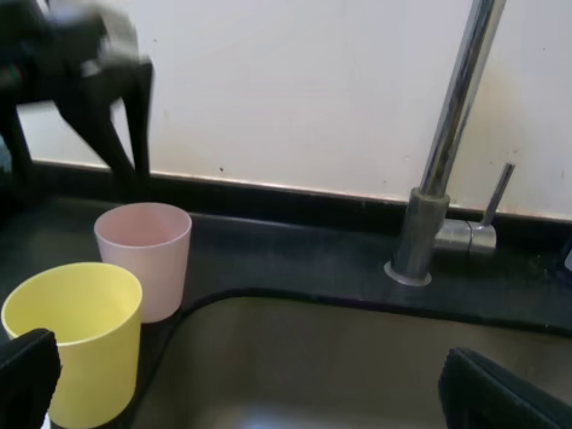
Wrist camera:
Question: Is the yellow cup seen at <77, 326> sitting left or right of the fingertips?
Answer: left

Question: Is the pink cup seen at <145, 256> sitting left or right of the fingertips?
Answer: left

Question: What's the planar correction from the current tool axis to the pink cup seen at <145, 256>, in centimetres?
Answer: 8.2 centimetres left, 8.7 centimetres down

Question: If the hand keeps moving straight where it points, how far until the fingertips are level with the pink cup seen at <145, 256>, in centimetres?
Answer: approximately 17.7 centimetres

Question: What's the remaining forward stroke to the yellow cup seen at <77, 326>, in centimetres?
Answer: approximately 13.7 centimetres

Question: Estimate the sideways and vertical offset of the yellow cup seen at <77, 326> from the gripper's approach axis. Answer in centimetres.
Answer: 12.4 centimetres left, 12.0 centimetres down

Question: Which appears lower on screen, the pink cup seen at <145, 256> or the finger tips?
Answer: the finger tips

